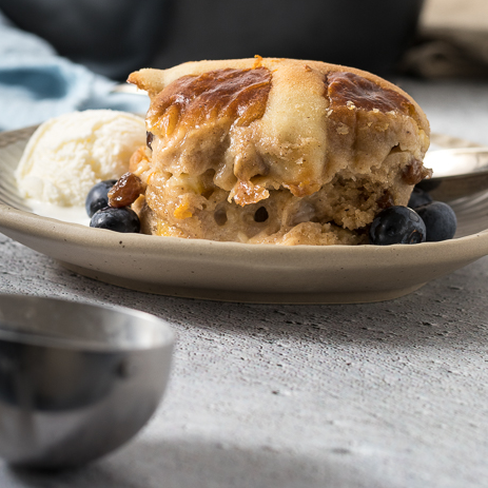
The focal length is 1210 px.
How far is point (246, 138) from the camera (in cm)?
28.9
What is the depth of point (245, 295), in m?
0.29
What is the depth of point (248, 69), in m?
0.31
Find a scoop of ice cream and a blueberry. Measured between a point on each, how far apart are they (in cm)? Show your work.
Scoop of ice cream: at (77, 155), depth ≈ 36.1 cm
Blueberry: at (397, 227), depth ≈ 29.7 cm
Difference in the image plane ≈ 8.7 cm
Depth difference = 36.1 - 29.7 = 6.4 cm
Straight-line distance = √(difference in the image plane² + depth difference²) = √(8.7² + 6.4²) = 10.8 cm
